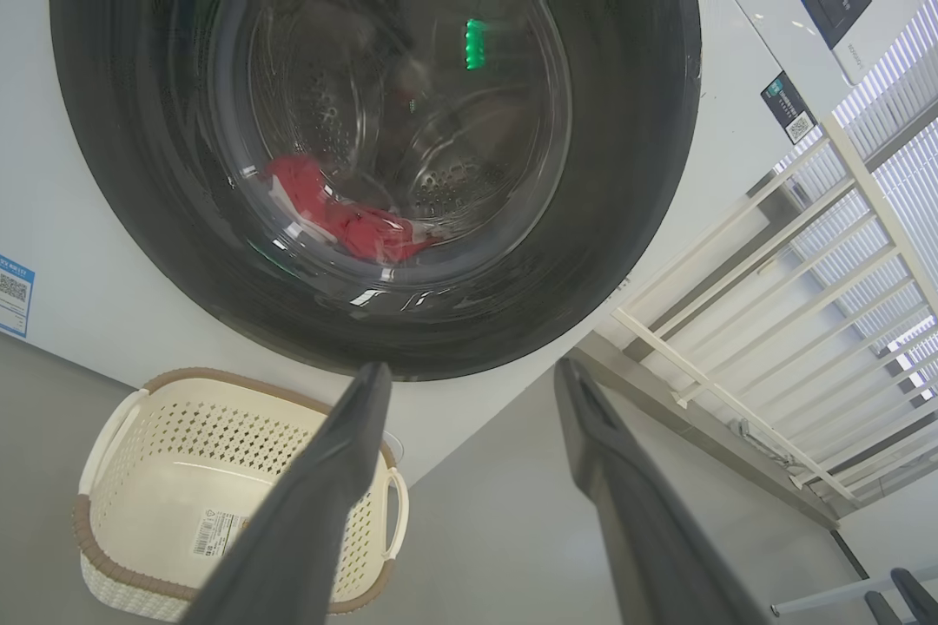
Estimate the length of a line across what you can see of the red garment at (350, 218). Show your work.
True size: about 16.2 cm
Edges: (268, 166), (410, 256)
Apparent size = sqrt((410 - 268)^2 + (256 - 166)^2) = 168 px
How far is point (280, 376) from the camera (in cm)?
48.7
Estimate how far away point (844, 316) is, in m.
1.532
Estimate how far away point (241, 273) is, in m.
0.382
